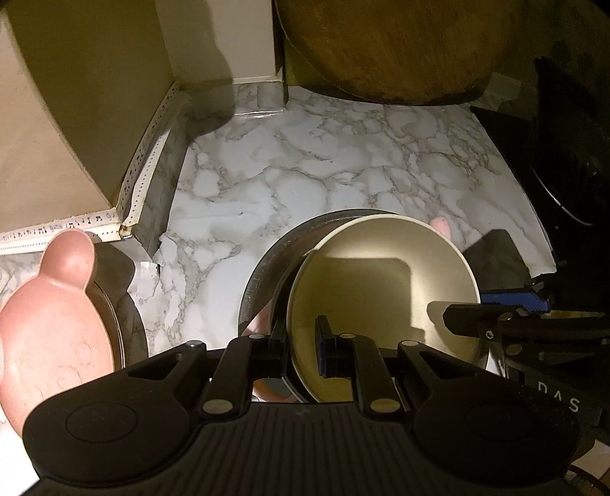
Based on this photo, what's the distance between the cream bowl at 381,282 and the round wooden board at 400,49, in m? 0.347 metres
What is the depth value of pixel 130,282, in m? 0.257 metres
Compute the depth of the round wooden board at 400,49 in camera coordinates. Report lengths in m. 0.316 metres
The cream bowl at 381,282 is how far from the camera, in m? 0.183 metres
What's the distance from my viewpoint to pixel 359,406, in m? 0.059 metres
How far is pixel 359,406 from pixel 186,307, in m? 0.225 metres
